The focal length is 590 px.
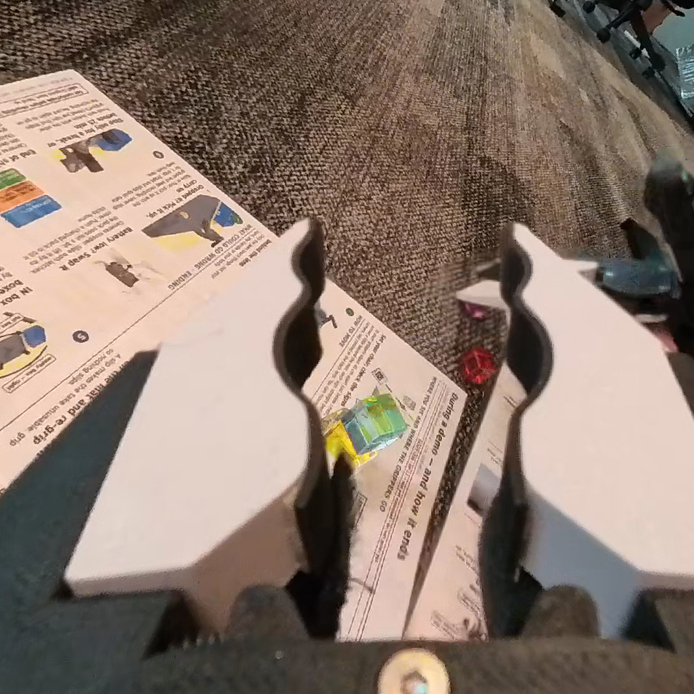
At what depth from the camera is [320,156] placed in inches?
24.63

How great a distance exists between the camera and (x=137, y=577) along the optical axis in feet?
0.225

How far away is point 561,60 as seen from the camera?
1780 millimetres

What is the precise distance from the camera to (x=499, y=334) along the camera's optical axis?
0.617 m

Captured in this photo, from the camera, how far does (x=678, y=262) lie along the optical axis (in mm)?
369

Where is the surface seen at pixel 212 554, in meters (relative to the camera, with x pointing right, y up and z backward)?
(-0.014, -0.022, -0.069)

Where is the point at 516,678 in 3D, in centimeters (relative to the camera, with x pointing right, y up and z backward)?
(1.5, -2.8, -5.2)

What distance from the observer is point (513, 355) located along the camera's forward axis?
0.110 m

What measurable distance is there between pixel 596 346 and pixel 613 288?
343 mm

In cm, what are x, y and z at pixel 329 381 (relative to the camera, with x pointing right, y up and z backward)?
(-0.7, -2.3, -45.4)

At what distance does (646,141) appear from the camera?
5.856ft

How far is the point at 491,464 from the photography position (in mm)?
497

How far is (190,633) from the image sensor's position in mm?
67
